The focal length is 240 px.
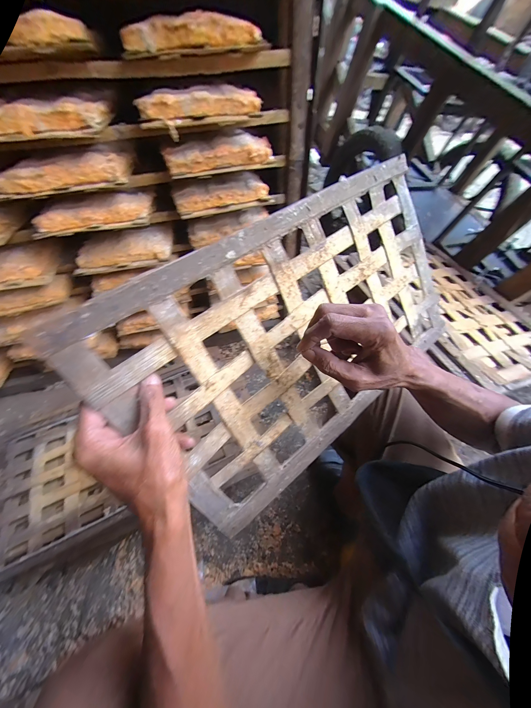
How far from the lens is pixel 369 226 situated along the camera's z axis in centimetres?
36.8

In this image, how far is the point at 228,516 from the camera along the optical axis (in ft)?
1.05

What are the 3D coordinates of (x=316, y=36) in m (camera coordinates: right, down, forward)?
(0.095, -0.591, 0.447)

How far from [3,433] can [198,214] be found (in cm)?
93.9

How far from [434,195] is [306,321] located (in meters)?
1.47

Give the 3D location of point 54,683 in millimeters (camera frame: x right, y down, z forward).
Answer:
(-188, 294, 214)

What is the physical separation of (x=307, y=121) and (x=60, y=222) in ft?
1.82

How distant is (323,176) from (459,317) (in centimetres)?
169.7

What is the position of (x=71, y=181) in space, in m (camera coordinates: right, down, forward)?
(-0.362, -0.321, 0.447)

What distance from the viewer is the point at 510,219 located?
724 mm

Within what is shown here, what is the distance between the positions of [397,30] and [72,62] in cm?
154.4

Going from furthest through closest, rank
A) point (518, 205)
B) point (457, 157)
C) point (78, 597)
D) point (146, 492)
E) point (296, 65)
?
point (457, 157), point (518, 205), point (78, 597), point (296, 65), point (146, 492)

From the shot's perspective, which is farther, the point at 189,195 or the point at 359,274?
the point at 189,195

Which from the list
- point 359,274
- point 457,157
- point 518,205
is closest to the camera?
point 359,274

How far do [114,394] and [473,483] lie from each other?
1.368ft

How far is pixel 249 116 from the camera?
45.1 cm

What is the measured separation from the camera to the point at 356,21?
3.101ft

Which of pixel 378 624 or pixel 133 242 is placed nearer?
pixel 378 624

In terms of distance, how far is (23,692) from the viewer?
47.1cm

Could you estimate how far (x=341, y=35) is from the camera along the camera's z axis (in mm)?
1068

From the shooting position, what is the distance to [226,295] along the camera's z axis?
0.912 ft

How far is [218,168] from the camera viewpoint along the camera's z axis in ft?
1.61

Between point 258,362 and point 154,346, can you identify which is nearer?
point 154,346
